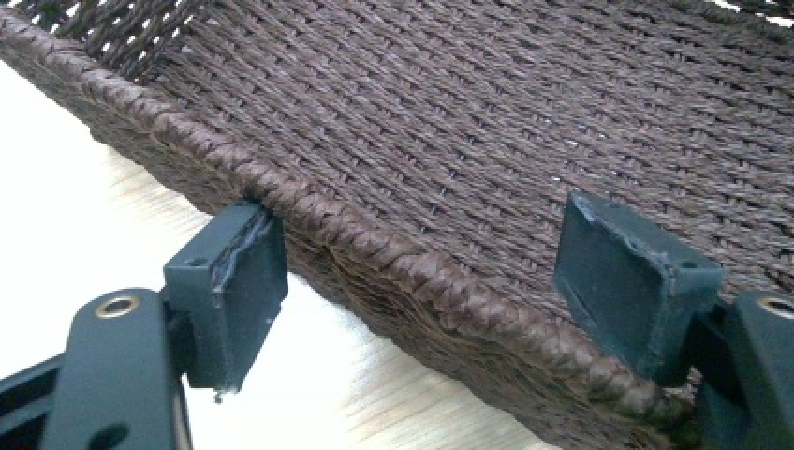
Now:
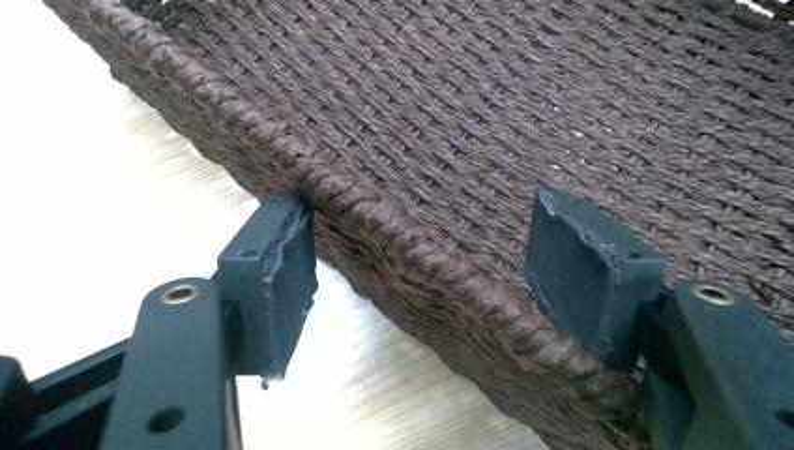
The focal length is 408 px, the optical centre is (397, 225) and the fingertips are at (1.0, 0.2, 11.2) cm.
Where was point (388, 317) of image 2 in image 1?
[386, 337]
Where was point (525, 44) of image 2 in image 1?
[507, 60]
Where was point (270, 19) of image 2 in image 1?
[250, 63]
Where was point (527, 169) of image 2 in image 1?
[528, 185]
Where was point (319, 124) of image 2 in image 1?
[313, 163]
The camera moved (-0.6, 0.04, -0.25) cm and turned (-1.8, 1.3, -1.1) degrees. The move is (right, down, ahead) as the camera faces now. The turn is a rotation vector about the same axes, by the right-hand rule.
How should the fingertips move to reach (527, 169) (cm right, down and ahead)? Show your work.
Same point in image 1: (528, 185)
Lens distortion: small
Corrected for the turn = (528, 185) rotated by (1.8, -1.3, 1.1) degrees = (519, 175)
Disparity in x = 519 − 527 = -8 px, too small to triangulate
Estimated depth ≈ 20.1 cm
Right of the camera = (x − centre x) × depth ÷ focal length = (527 − 397) × 20.1 ÷ 408 = 6.4 cm
Down from the camera = (y − centre y) × depth ÷ focal length = (169 − 225) × 20.1 ÷ 408 = -2.8 cm
Offset = (right, down, depth) − fingertips = (6.4, -2.8, 20.1) − (1.0, 0.2, 11.2) = (5.4, -3.0, 8.9) cm
Is that point where the fingertips would close? no
